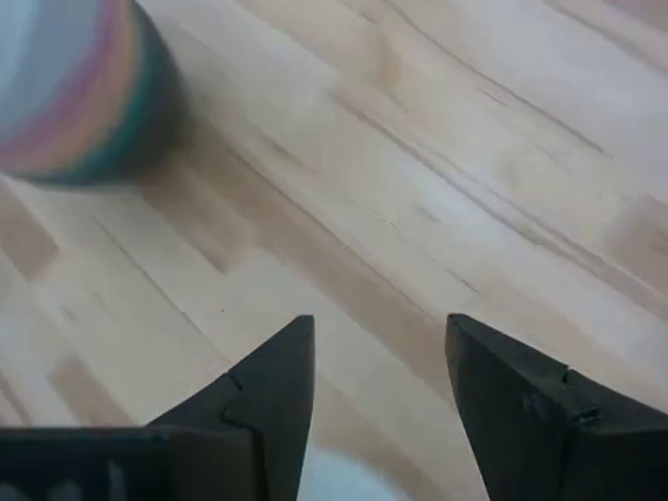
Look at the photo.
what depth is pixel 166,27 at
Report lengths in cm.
39.8 centimetres
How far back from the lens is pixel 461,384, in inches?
3.8 inches
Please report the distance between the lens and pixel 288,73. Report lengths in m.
0.354 metres
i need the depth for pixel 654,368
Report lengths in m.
0.257 metres
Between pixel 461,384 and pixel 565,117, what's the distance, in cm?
25.5 centimetres
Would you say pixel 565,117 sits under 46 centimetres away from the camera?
yes
